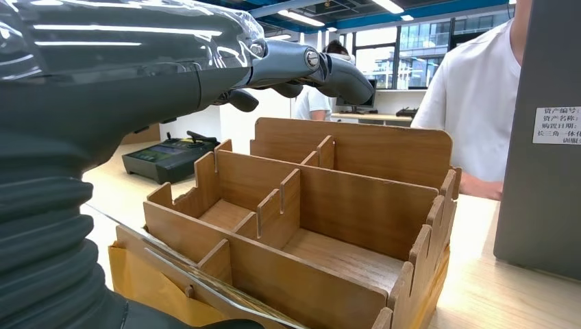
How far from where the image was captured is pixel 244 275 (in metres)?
0.155

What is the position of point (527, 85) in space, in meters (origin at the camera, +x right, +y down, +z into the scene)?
(0.160, -0.052, 0.198)

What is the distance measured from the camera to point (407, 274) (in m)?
0.117

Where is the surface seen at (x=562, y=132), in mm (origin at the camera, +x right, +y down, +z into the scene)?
(182, -20, 197)

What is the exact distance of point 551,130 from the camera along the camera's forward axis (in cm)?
19.9

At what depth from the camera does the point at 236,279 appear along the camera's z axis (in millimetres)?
160

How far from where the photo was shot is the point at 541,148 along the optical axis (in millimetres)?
206

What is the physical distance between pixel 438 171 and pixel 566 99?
95 mm

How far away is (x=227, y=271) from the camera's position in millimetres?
159

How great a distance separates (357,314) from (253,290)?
58 mm

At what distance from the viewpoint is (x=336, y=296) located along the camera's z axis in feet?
0.403

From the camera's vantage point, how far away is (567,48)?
181mm

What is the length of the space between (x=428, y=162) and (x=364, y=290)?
11.1cm

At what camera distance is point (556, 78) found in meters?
0.188

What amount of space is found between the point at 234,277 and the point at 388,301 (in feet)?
0.277

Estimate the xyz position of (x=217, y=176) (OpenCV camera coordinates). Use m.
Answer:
(-0.064, 0.012, 0.257)
